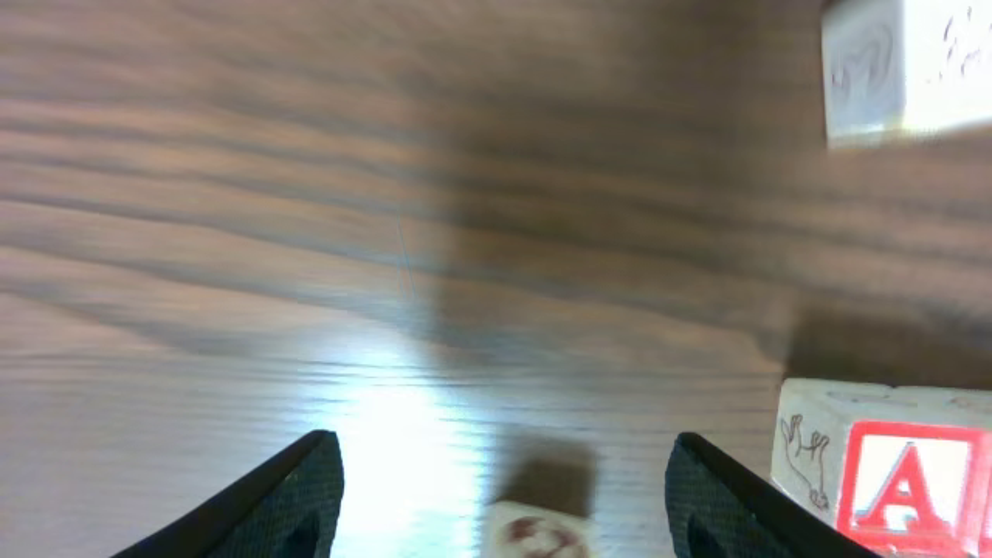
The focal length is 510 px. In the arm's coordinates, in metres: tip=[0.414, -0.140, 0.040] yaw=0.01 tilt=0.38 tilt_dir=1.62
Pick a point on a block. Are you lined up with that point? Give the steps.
Block: at (907, 47)
Going straight down, the gripper lands at: (498, 386)
Offset right in the picture ~ 0.084 m
Offset up in the picture ~ 0.082 m
Picture right, in the arm's axes = (cos(yaw), sin(yaw)) = (cos(0.01), sin(0.01)) = (1.000, 0.010)
Picture up, in the arm's axes = (-sin(yaw), cos(yaw)) = (-0.010, 1.000)
Move = offset right * picture right + offset up * picture up = 0.084 * (1.000, 0.010) + 0.082 * (-0.010, 1.000) = (0.083, 0.083) m
Target = tip + move = (0.414, -0.140) + (0.083, 0.083) = (0.497, -0.057) m
Distance to move = sqrt(0.083**2 + 0.083**2) = 0.117 m
Lined up (within 0.02 m)? 0.117 >= 0.02, so no
